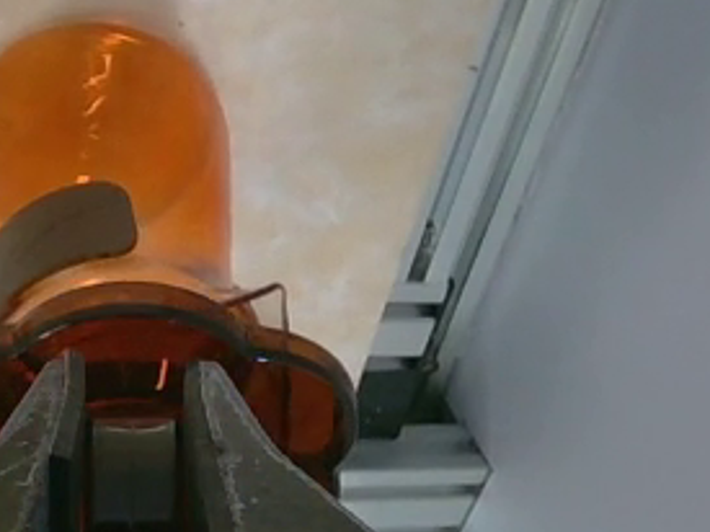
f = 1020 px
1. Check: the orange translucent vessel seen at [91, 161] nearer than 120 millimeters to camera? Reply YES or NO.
NO
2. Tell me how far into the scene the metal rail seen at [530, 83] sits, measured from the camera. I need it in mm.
381 millimeters
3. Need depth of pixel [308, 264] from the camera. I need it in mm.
379 millimeters
